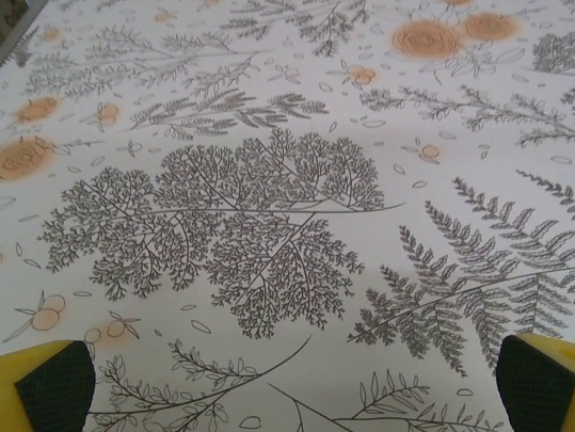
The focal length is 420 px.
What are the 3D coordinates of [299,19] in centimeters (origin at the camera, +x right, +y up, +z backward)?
(0.8, 13.2, -27.4)

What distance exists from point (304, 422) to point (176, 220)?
0.329ft

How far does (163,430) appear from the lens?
14.0 centimetres

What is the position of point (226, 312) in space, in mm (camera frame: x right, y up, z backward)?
(-24, -37, -162)

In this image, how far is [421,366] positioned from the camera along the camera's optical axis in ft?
0.477

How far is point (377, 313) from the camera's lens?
157 millimetres

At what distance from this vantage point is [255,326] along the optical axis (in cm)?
15.8

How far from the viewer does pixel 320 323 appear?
0.514ft

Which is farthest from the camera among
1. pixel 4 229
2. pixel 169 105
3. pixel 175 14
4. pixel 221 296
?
pixel 175 14

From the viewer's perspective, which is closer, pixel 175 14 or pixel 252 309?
pixel 252 309

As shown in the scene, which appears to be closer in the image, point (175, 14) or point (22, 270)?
point (22, 270)

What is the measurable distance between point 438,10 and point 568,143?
0.421 feet

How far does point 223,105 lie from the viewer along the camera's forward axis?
0.755 ft

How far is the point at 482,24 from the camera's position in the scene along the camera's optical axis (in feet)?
0.841

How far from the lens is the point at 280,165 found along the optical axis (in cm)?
20.2

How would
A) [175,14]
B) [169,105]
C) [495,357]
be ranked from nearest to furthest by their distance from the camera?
[495,357] → [169,105] → [175,14]

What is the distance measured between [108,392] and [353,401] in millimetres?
86

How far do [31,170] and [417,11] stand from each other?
252mm

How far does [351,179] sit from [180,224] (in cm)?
8.1

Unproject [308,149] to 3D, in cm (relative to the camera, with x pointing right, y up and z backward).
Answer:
(1.1, 3.3, -20.7)

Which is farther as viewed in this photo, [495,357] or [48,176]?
[48,176]

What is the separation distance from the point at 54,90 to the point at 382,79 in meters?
0.197

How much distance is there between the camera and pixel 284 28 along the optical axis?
10.62 inches
